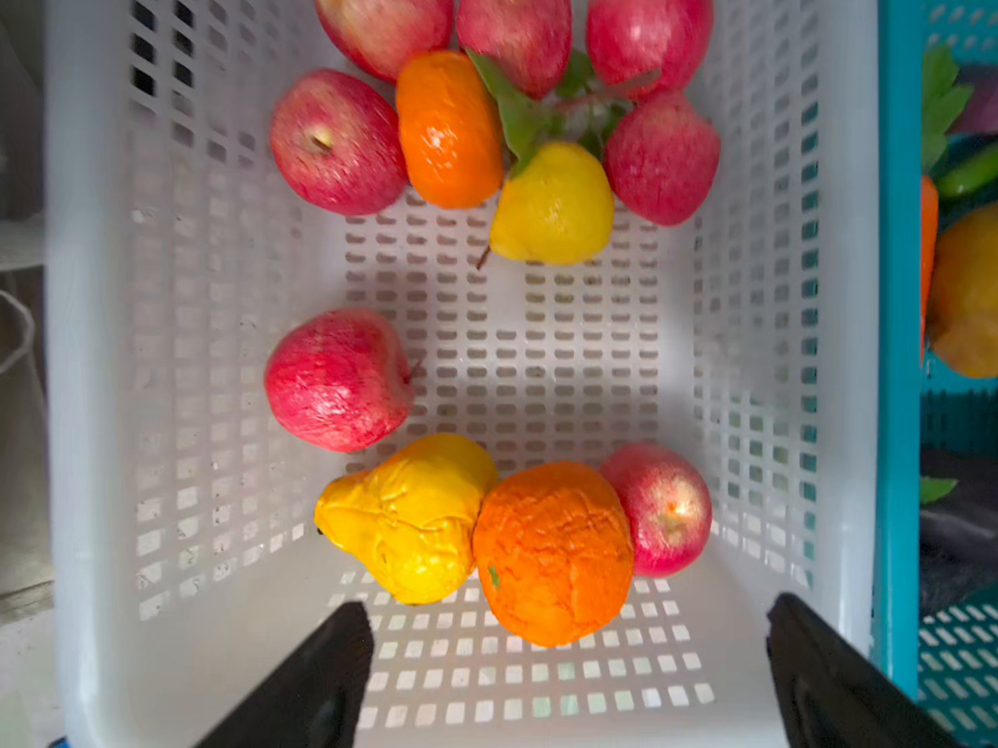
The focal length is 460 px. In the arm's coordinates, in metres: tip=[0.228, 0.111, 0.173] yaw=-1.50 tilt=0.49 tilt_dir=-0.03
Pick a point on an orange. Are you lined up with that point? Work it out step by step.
Orange: at (552, 555)
Going straight down, the gripper lands at: (546, 509)
Gap right in the image ~ 0.002 m
Gap up in the image ~ -0.013 m
Image right, in the arm's axes = (cos(yaw), sin(yaw)) = (cos(-1.50), sin(-1.50)) = (0.071, -0.997)
Image up, in the arm's axes = (-sin(yaw), cos(yaw)) = (0.997, 0.071)
Move = gap right * image right + gap up * image up = 0.002 * (0.071, -0.997) + (-0.013) * (0.997, 0.071) = (-0.013, -0.003) m
New position = tip + move = (0.228, 0.111) + (-0.013, -0.003) = (0.215, 0.108) m
Distance to move = sqrt((-0.013)**2 + (-0.003)**2) = 0.013 m
Lined up (within 0.02 m)? 0.013 < 0.02, so yes
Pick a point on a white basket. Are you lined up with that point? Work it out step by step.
White basket: at (99, 358)
Going straight down, the gripper lands at: (546, 509)
Gap right in the image ~ -0.140 m
Gap up in the image ~ 0.053 m
Image right, in the arm's axes = (cos(yaw), sin(yaw)) = (cos(-1.50), sin(-1.50)) = (0.071, -0.997)
Image up, in the arm's axes = (-sin(yaw), cos(yaw)) = (0.997, 0.071)
Move = gap right * image right + gap up * image up = -0.140 * (0.071, -0.997) + 0.053 * (0.997, 0.071) = (0.043, 0.143) m
New position = tip + move = (0.228, 0.111) + (0.043, 0.143) = (0.271, 0.254) m
Distance to move = sqrt(0.043**2 + 0.143**2) = 0.149 m
Lined up (within 0.02 m)? 0.149 >= 0.02, so no
